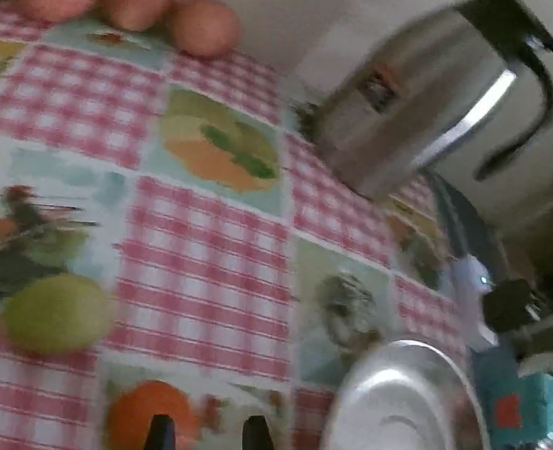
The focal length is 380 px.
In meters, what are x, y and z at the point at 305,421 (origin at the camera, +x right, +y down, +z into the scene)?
(0.022, 0.122, 0.218)

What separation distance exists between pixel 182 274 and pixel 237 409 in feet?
0.28

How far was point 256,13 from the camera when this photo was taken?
1.276ft

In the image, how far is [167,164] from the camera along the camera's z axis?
0.26 meters

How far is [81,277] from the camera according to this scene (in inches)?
6.12

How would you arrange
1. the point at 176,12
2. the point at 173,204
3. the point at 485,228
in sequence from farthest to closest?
the point at 485,228 > the point at 176,12 > the point at 173,204

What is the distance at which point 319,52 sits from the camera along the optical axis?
435mm

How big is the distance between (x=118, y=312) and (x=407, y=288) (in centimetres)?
27.3

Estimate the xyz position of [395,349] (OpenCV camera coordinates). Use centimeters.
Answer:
(9.0, 8.5, 26.1)

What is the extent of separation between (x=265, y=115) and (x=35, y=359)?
294mm

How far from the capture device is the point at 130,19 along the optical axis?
0.32 meters

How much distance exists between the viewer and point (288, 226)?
0.30 meters

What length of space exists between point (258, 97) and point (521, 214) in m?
0.55

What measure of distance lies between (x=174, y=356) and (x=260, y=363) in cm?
5.6

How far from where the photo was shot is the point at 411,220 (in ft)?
1.43

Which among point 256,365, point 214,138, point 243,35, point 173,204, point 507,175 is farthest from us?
point 507,175

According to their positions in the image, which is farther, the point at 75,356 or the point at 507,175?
the point at 507,175

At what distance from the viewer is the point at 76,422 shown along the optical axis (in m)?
0.14

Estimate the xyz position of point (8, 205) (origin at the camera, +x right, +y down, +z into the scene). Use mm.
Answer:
(-149, -20, 179)

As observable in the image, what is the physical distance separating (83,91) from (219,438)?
0.26 m

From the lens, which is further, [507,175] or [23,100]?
[507,175]

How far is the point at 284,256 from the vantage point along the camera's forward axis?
0.28m

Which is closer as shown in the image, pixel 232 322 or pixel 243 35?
pixel 232 322
